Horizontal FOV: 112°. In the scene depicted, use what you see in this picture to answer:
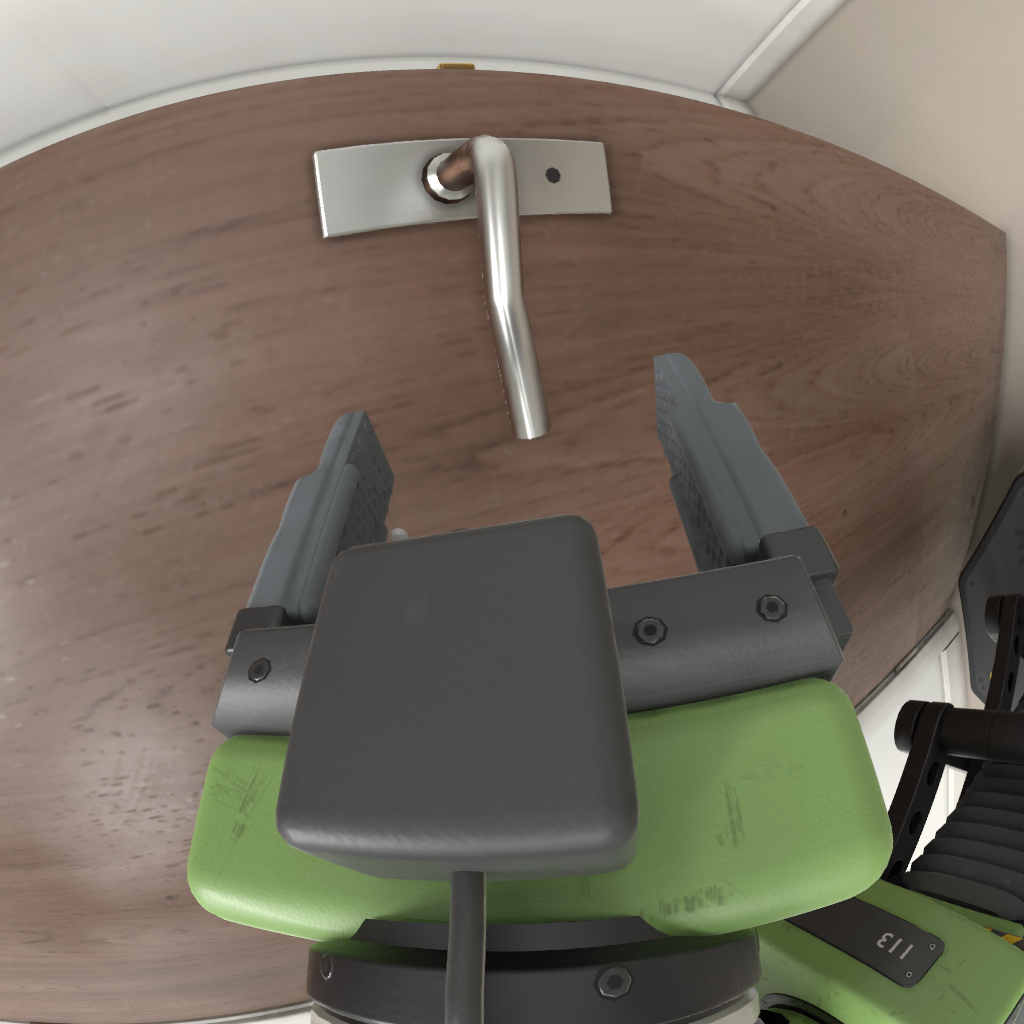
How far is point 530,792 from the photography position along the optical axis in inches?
1.40

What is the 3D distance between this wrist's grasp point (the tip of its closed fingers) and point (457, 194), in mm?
126

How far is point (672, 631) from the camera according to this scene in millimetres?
67

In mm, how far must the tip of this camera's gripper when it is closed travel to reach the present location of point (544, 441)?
125

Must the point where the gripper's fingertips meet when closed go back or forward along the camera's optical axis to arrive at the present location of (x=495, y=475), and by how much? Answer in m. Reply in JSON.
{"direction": "forward", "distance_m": 0.118}

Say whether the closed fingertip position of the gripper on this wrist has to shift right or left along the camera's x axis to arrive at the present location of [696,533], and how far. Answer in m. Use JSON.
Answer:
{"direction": "right", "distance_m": 0.044}

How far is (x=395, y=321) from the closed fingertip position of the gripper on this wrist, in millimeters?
105

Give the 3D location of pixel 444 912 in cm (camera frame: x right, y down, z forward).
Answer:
(-0.7, 4.4, 4.6)

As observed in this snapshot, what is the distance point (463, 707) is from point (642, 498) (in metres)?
0.296

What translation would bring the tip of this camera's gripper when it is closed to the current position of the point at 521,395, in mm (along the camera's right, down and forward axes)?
(3, -17, 42)

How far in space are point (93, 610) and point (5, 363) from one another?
128 mm

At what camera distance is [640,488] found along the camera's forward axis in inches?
12.63

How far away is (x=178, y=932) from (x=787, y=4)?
1669mm

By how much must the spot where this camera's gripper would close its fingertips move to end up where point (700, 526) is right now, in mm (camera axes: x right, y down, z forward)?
(43, 31, -39)

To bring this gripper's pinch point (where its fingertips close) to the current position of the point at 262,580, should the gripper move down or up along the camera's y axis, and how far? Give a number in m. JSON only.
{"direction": "down", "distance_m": 0.043}

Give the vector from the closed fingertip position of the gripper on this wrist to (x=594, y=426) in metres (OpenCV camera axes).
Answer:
(0.046, -0.020, 0.135)

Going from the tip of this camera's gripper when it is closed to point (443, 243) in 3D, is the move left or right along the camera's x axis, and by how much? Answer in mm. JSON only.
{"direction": "left", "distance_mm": 33}

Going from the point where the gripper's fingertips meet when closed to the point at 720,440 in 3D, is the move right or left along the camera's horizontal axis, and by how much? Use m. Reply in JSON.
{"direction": "right", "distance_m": 0.045}

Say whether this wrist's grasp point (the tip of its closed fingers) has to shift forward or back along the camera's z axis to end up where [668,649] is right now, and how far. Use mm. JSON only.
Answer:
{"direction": "back", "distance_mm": 90}

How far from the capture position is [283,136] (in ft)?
0.561
